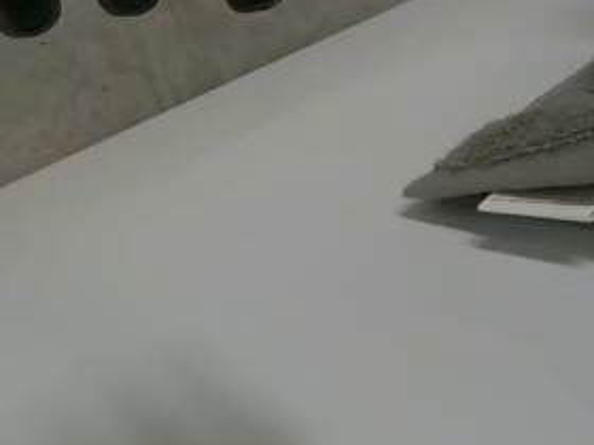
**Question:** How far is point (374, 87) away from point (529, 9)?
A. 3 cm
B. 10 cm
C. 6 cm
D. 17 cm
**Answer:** D. 17 cm

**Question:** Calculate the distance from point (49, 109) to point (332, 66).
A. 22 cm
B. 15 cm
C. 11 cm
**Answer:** A. 22 cm

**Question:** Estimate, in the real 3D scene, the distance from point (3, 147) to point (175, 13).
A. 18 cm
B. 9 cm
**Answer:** A. 18 cm

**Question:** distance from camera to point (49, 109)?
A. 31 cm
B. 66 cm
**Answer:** B. 66 cm

